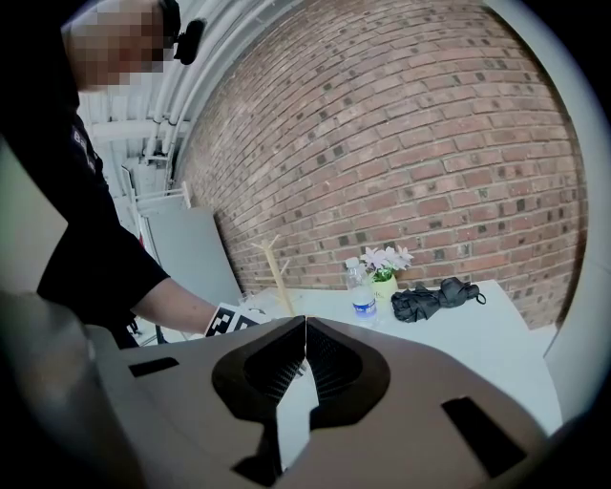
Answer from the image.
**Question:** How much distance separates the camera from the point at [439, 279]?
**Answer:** ~42.7cm

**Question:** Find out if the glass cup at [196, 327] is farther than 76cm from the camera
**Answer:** Not found

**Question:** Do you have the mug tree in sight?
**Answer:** Yes

